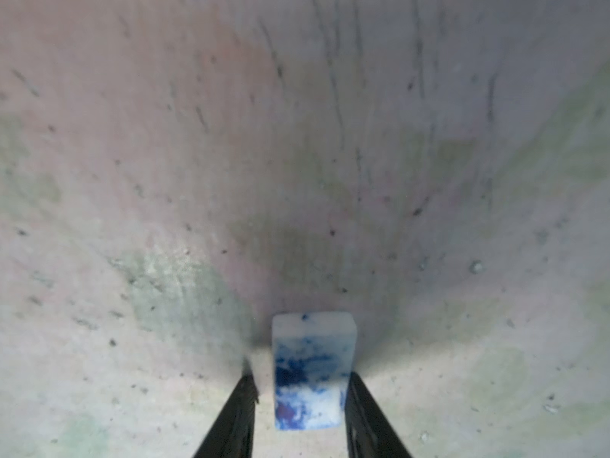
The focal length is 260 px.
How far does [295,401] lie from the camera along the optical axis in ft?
0.274

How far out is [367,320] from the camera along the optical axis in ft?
0.280

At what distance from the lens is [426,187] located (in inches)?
2.69

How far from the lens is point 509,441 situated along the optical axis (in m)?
0.131

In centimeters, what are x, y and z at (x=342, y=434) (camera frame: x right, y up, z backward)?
(1.6, -8.5, -11.3)

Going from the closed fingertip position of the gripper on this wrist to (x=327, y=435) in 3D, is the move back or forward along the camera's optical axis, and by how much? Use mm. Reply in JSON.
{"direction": "forward", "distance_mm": 18}

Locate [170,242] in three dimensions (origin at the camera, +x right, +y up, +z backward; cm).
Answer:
(-3.5, -0.3, -6.6)

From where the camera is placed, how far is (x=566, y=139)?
6.8 centimetres

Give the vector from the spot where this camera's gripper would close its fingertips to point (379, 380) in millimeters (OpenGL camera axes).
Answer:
(33, -1, -6)

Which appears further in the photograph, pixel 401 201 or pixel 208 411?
pixel 208 411

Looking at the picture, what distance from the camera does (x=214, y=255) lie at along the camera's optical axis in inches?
2.71

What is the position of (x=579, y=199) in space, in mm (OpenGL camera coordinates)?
(76, 7, -76)

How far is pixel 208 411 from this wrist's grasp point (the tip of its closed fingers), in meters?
0.036

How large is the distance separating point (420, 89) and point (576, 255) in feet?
0.242

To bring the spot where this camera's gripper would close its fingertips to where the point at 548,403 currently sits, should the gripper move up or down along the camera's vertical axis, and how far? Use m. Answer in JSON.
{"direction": "down", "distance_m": 0.020}

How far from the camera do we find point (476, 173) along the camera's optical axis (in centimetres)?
6.8

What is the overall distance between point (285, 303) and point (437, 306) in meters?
0.050

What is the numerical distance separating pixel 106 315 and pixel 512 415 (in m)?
0.171

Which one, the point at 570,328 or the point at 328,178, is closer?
the point at 328,178

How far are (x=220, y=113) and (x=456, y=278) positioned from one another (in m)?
0.080

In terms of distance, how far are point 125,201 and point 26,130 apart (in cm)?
2.2

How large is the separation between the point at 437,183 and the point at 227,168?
0.053 m

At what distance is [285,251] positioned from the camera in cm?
7.1

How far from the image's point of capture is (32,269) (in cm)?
6.4
